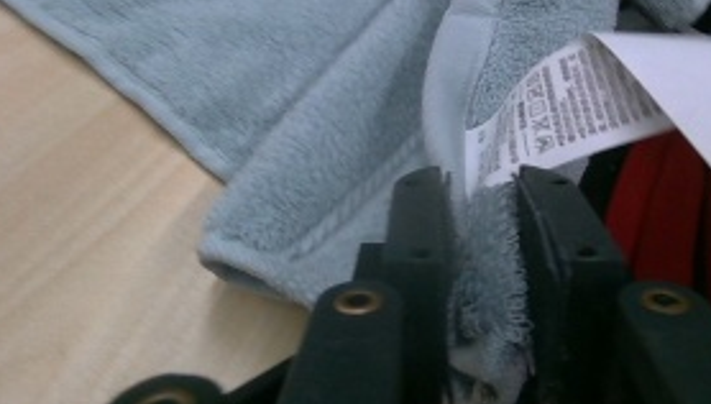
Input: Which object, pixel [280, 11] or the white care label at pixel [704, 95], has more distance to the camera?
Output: Pixel [280, 11].
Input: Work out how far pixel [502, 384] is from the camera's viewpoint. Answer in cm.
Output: 8.7 cm.
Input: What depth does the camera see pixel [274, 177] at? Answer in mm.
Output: 158 mm.
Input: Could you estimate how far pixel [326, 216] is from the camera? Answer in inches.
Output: 6.4 in.
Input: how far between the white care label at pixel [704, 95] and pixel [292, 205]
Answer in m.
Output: 0.109 m.
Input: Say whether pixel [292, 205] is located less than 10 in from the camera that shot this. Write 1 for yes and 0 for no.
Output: 1
